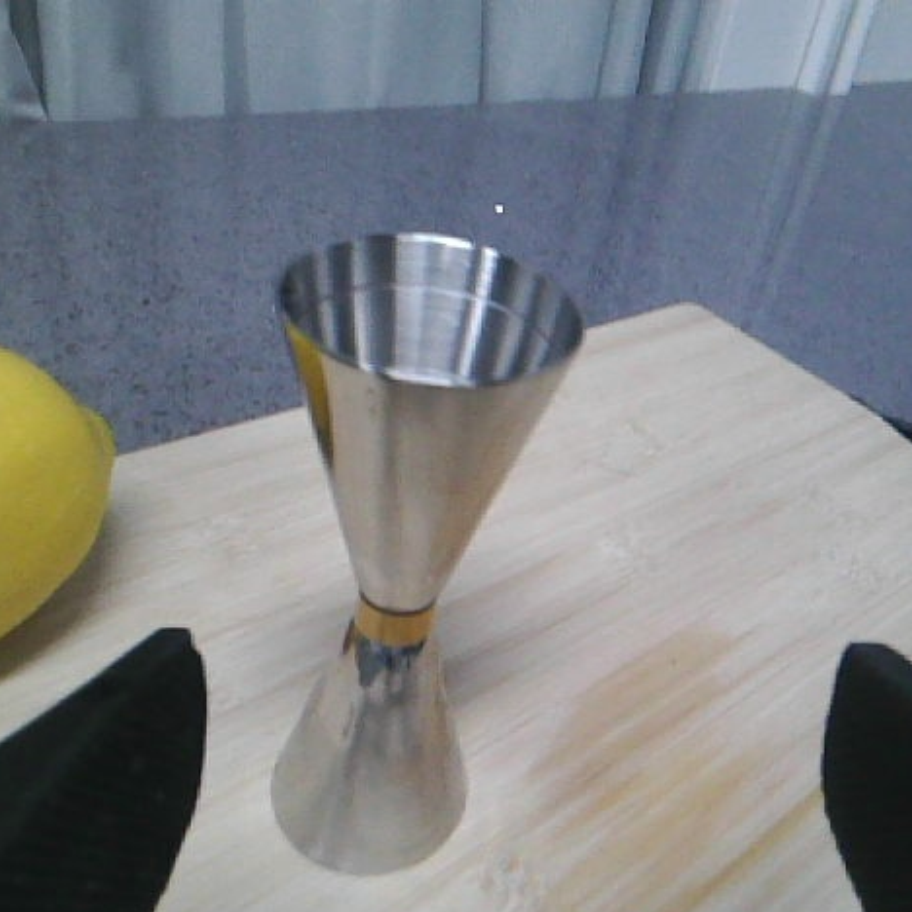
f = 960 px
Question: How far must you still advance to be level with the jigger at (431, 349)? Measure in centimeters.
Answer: 6.0 cm

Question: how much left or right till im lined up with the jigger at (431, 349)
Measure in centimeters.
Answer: left: 1.5 cm

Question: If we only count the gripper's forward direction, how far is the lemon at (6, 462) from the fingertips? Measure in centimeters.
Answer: 8.4 cm

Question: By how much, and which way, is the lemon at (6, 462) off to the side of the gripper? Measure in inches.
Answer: left: 4.0 in

